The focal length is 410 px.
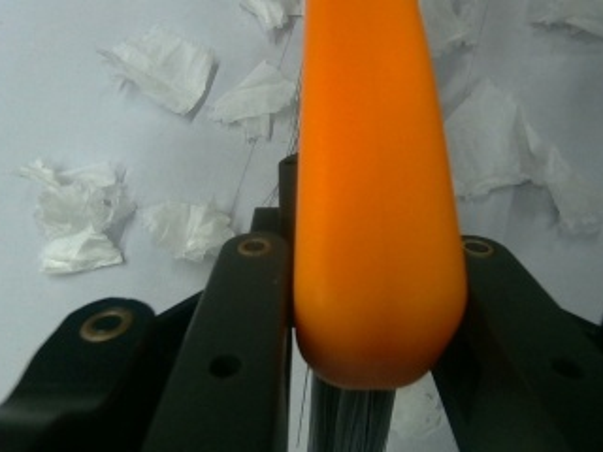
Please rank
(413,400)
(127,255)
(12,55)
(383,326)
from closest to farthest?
(383,326)
(413,400)
(127,255)
(12,55)

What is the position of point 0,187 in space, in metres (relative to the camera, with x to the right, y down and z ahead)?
(-0.171, -0.022, 0.235)

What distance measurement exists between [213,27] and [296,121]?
0.077 metres

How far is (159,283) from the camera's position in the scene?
20.0 cm

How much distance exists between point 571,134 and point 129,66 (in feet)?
0.696

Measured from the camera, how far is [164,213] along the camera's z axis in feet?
0.672

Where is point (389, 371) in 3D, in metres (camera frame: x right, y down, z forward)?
(0.015, 0.024, 0.067)

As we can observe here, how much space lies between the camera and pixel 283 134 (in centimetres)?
19.8

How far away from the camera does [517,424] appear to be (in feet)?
0.169

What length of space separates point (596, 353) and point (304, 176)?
52 mm

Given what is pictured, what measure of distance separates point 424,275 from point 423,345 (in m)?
0.011

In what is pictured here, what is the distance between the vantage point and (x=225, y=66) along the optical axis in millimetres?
214

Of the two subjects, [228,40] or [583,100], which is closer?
[583,100]

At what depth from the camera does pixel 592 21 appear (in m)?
0.171

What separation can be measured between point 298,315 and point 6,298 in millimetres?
218

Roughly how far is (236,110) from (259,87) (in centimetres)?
1.6

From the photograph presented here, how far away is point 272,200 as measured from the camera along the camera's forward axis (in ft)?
0.634

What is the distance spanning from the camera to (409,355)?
0.212ft

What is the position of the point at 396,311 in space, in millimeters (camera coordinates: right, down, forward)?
(15, 13, 62)

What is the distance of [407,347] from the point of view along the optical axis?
0.064m

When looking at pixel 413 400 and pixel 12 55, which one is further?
pixel 12 55

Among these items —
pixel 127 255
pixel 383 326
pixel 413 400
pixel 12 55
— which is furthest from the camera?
pixel 12 55

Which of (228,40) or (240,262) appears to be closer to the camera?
(240,262)
